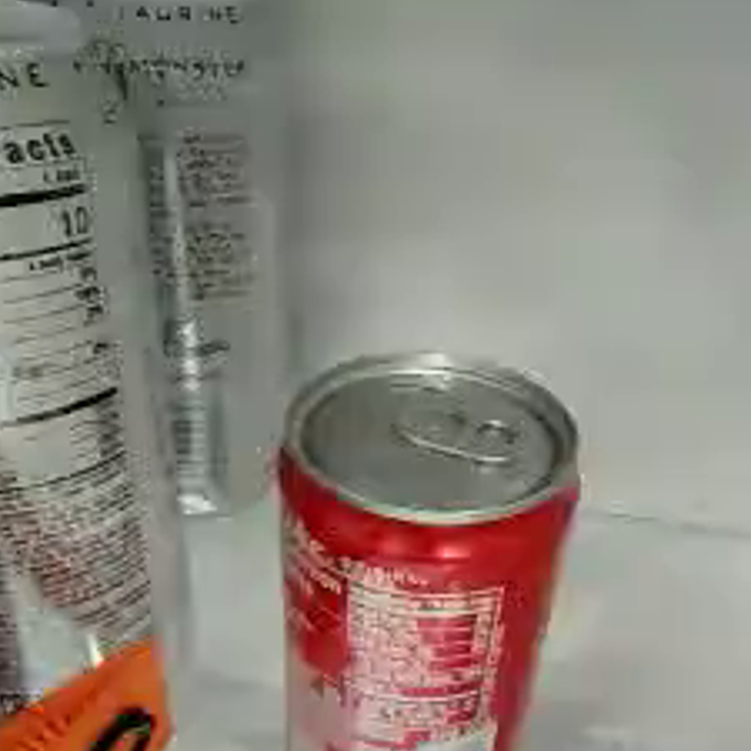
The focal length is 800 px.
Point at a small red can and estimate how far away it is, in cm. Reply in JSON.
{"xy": [435, 615], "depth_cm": 13.9}
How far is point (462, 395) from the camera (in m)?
0.156
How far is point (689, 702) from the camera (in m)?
0.372
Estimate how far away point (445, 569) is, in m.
0.133
